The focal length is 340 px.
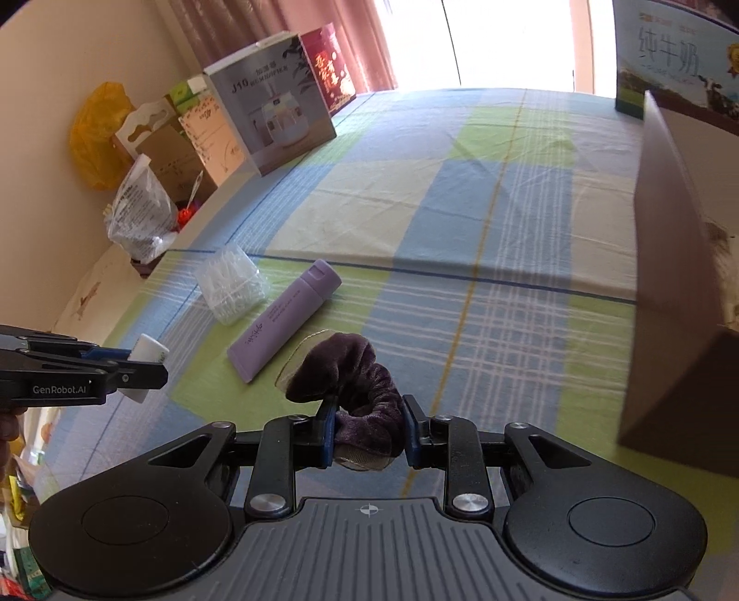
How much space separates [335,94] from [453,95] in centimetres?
21.2

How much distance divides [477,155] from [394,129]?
0.157 m

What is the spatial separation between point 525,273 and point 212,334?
0.279 metres

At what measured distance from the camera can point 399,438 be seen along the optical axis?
11.5 centimetres

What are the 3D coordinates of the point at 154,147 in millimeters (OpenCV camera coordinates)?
(-756, -611, 940)

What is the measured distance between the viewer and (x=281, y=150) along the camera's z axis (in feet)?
1.504

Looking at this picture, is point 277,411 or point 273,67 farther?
point 273,67

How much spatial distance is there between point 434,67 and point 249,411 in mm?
1672

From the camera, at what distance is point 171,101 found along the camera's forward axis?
1.119m

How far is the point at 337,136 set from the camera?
0.486 metres

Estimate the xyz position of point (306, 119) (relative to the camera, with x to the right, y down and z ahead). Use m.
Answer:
(-0.091, -0.296, 0.442)

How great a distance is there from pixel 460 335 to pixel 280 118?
401 mm

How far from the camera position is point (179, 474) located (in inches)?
2.36

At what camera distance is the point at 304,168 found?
450 mm

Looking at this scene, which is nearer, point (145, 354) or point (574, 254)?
point (145, 354)

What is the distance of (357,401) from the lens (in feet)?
0.423

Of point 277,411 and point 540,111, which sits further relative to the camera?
point 540,111

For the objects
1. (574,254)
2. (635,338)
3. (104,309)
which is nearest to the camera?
(635,338)

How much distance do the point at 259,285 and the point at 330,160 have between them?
0.783ft

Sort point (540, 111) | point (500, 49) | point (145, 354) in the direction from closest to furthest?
point (145, 354), point (540, 111), point (500, 49)

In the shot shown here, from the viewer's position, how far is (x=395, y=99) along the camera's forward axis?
535 millimetres

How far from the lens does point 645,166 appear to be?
193mm

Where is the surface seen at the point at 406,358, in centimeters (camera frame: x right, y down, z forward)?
(2.6, 2.6, 23.4)
